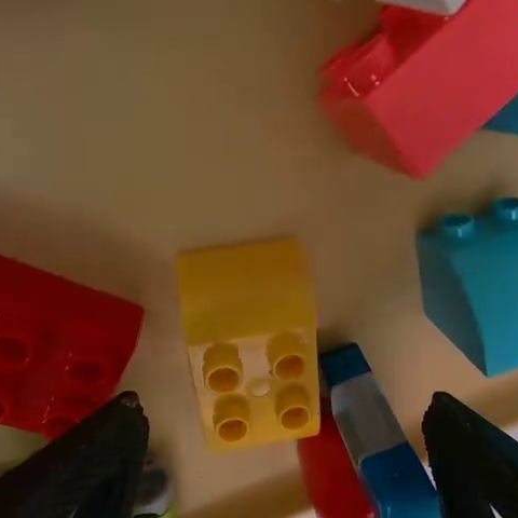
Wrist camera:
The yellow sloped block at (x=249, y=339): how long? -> about 2.1 inches
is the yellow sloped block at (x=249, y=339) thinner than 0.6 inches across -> nope
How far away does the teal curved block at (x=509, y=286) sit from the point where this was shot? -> about 4.1 inches
